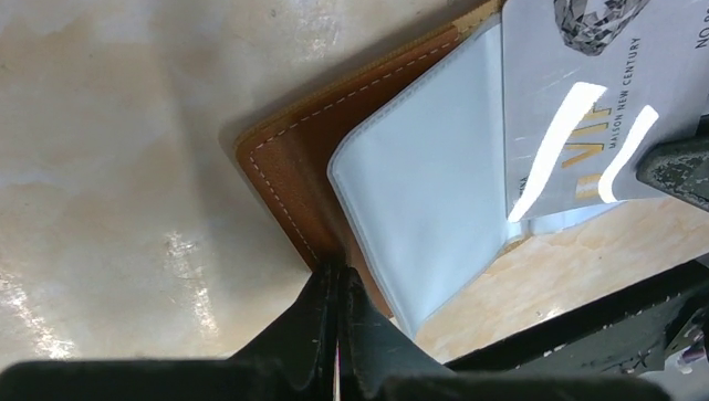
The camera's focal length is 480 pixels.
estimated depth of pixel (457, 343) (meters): 0.230
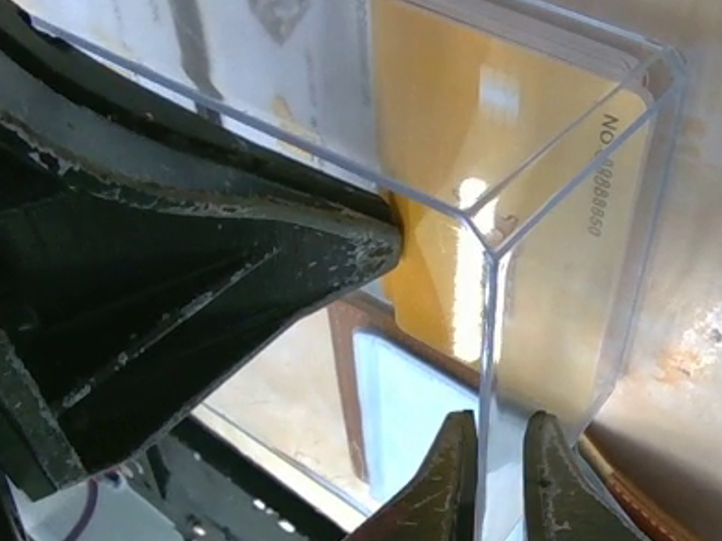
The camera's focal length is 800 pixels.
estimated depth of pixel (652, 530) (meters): 0.197
